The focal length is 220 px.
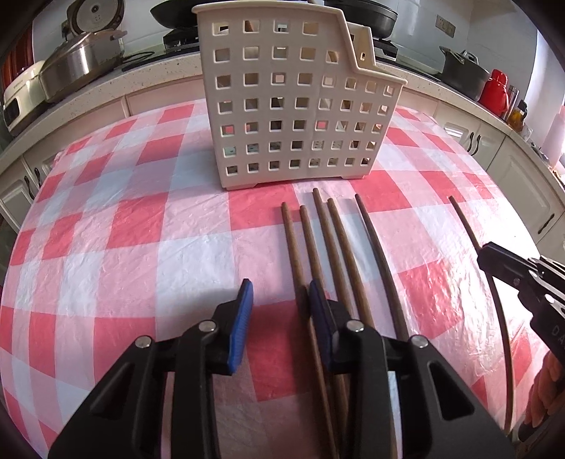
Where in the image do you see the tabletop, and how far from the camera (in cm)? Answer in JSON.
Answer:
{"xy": [141, 247], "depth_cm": 14.4}

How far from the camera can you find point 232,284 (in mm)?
134

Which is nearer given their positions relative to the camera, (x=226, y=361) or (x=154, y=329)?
(x=226, y=361)

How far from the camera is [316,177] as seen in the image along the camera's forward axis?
18.9cm

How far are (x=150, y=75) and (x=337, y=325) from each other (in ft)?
1.367

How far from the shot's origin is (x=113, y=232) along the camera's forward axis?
151mm

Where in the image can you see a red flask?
(494,91)

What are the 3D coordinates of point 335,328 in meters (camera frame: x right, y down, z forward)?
(0.021, 0.038, 0.079)

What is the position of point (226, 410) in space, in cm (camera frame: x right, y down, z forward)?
(-3.0, 9.7, 8.7)

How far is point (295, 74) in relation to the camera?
0.110m

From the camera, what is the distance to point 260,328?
0.118 meters

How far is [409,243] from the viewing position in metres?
0.160

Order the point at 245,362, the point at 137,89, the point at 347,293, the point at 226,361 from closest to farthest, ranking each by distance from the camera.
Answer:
the point at 226,361 → the point at 245,362 → the point at 347,293 → the point at 137,89

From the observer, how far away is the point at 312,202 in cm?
18.0

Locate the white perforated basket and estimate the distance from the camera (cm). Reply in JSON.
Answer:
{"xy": [289, 106], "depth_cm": 12.9}

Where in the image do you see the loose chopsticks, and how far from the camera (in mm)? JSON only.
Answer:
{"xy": [331, 242], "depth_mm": 152}

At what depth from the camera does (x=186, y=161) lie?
20.8 cm

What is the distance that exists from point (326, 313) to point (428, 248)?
130 millimetres

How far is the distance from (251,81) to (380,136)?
4.55 inches

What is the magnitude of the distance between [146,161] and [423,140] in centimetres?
41.7

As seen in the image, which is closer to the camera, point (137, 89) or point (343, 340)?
point (343, 340)

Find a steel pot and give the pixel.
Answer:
(81, 67)
